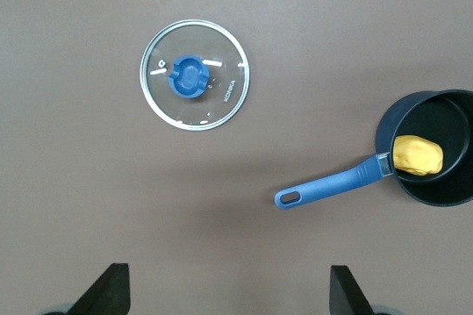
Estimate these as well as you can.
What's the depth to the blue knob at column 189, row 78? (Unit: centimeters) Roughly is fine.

49 cm

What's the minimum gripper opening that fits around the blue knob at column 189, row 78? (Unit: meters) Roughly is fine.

0.05 m

